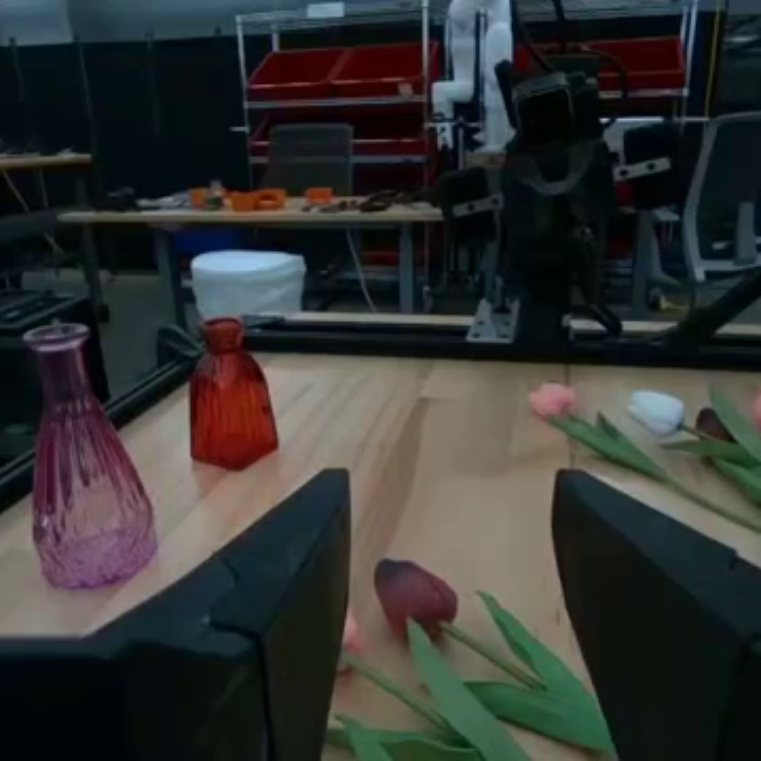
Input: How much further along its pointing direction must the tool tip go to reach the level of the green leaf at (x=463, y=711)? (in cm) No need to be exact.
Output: 14 cm
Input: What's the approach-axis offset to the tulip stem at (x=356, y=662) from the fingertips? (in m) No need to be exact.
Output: 0.18 m
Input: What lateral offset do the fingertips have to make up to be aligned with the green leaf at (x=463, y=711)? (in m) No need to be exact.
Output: Right: 0.02 m
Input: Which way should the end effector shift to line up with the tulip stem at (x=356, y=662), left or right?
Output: Left
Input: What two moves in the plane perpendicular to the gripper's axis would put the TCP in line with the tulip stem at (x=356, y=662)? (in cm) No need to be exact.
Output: Left: 3 cm and down: 19 cm
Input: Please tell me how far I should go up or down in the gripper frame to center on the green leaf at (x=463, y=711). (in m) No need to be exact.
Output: Down: 0.19 m
